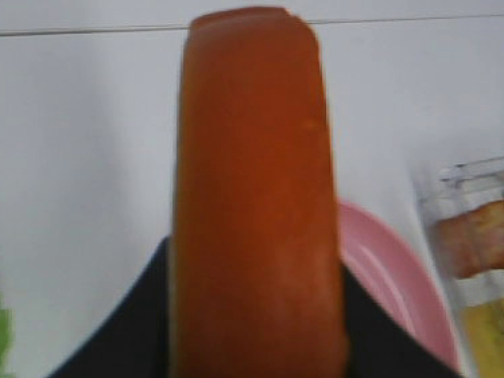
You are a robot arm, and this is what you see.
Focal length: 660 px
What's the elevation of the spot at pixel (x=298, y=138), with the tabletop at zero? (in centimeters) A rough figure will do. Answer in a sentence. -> Measured up from the tabletop, the spot at pixel (x=298, y=138) is at 33 cm.
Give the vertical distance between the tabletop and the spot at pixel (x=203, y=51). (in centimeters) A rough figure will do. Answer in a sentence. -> Measured up from the tabletop, the spot at pixel (x=203, y=51) is at 33 cm.
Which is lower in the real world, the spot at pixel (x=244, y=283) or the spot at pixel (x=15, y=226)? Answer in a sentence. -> Of the spot at pixel (x=244, y=283) and the spot at pixel (x=15, y=226), the spot at pixel (x=15, y=226) is lower.
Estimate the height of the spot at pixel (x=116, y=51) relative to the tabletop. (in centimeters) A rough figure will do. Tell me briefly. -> The spot at pixel (x=116, y=51) is 0 cm above the tabletop.
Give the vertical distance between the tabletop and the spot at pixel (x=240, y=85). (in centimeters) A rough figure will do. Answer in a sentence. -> Measured up from the tabletop, the spot at pixel (x=240, y=85) is at 33 cm.
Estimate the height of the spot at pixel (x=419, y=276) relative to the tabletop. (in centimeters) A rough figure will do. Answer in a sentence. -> Measured up from the tabletop, the spot at pixel (x=419, y=276) is at 3 cm.
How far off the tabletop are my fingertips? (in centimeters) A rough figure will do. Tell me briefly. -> The fingertips are 28 cm off the tabletop.
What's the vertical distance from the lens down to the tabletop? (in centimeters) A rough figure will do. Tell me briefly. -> The camera is 39 cm above the tabletop.
